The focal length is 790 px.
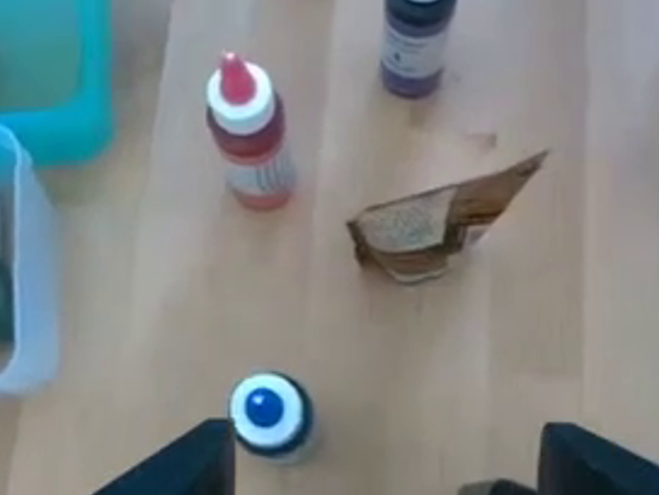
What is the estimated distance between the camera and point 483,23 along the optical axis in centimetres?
45.4

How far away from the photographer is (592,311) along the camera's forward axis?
40.0 cm

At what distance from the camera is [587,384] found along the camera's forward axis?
0.388m

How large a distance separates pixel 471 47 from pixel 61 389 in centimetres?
28.9

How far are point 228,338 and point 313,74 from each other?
15.6 centimetres

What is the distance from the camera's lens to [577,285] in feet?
1.327

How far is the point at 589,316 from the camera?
399 millimetres

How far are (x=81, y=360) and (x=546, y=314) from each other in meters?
0.240

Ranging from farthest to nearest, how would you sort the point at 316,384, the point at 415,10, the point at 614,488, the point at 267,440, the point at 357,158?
the point at 357,158
the point at 316,384
the point at 415,10
the point at 267,440
the point at 614,488

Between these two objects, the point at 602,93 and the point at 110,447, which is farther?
the point at 602,93

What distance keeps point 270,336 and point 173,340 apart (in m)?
0.050

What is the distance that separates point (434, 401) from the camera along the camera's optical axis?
0.388 m

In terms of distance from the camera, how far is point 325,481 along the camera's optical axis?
1.236 ft

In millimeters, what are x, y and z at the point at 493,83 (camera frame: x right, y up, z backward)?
(89, 89, -442)

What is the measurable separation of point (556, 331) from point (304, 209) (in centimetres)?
14.5

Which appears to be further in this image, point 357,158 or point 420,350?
point 357,158

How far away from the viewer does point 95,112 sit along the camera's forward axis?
15.51 inches

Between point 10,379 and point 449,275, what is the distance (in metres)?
0.219

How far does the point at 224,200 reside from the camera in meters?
0.425

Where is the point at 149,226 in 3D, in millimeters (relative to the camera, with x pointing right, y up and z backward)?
(-97, 10, -421)

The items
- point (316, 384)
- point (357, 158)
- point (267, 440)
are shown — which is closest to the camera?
point (267, 440)

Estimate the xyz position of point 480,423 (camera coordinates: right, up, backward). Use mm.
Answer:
(75, -87, -384)

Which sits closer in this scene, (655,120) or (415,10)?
(415,10)
